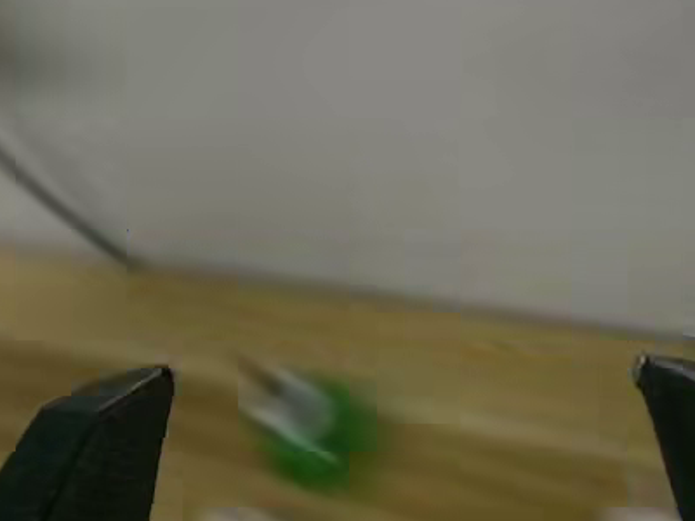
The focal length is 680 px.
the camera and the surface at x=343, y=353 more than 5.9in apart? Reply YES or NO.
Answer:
YES.
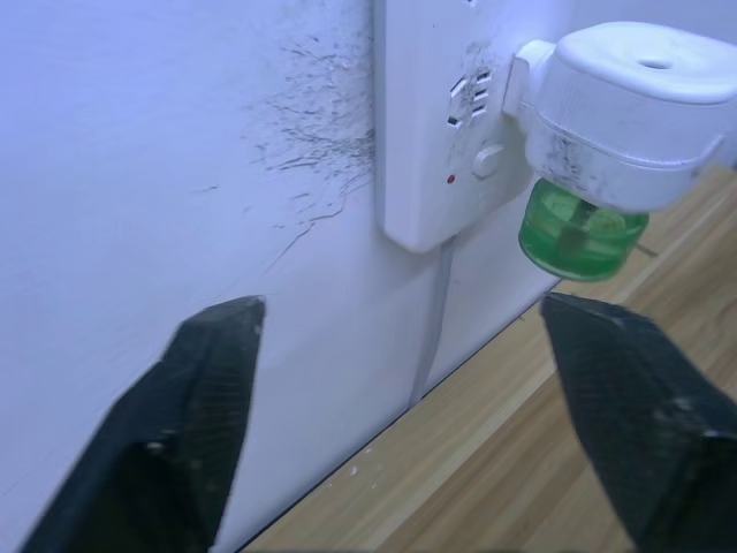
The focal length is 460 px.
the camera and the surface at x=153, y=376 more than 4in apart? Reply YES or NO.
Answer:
NO.
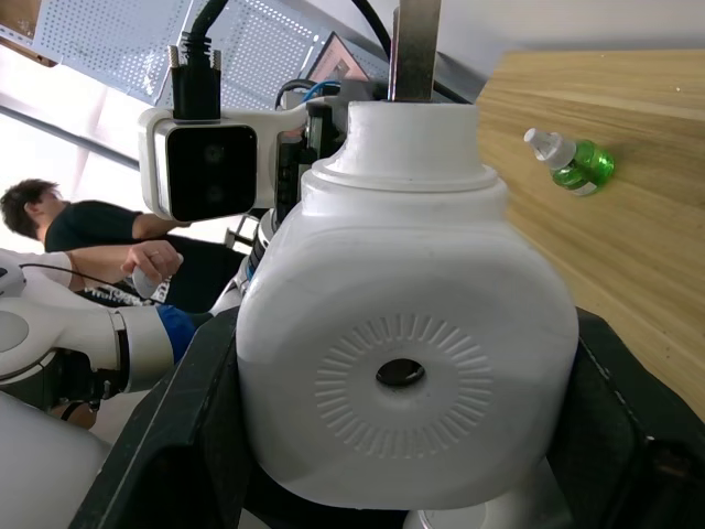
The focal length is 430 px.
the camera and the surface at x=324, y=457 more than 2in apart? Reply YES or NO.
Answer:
YES.
